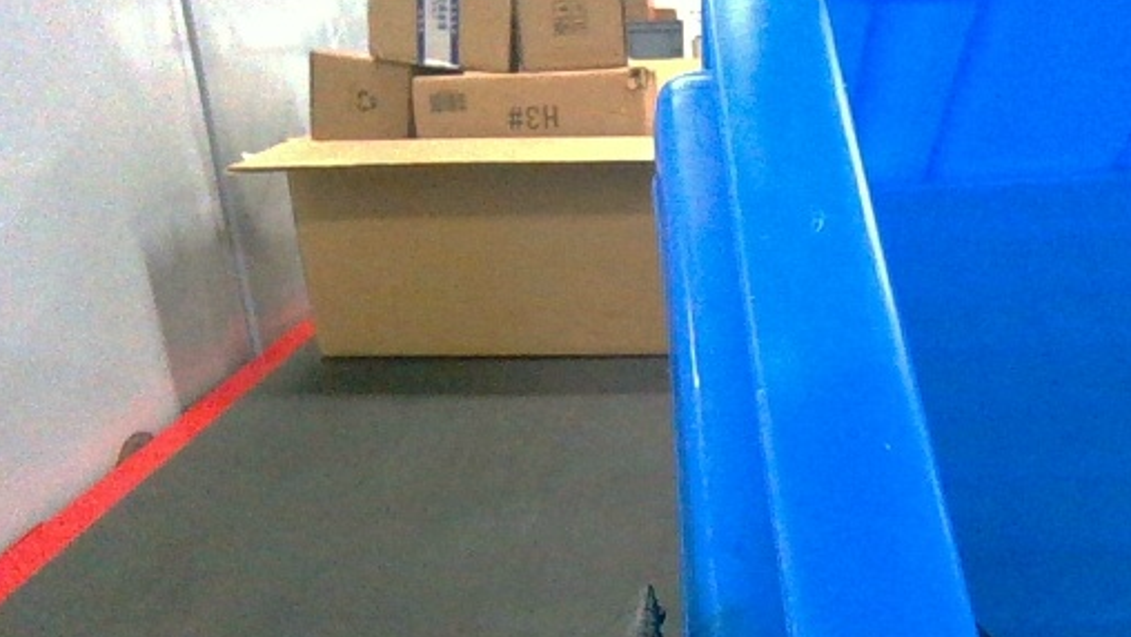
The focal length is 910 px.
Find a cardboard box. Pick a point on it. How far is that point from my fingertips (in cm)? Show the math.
Where the fingertips would meet: pixel (771, 625), depth: about 10.0 cm
Cardboard box: pixel (441, 21), depth: about 99.0 cm
Forward = object depth - fingertip depth = 99.0 - 10.0 = 89.0 cm
Right of the fingertips: about -28.5 cm
Down from the fingertips: about -46.5 cm
Straight-line distance = sqrt(forward^2 + right^2 + down^2) = sqrt(89.0^2 + (-28.5)^2 + (-46.5)^2) = 104.4 cm
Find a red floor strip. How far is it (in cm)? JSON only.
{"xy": [12, 569], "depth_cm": 67.0}
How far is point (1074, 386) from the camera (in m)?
0.266
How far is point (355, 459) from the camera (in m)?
0.818
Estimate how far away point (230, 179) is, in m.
1.076
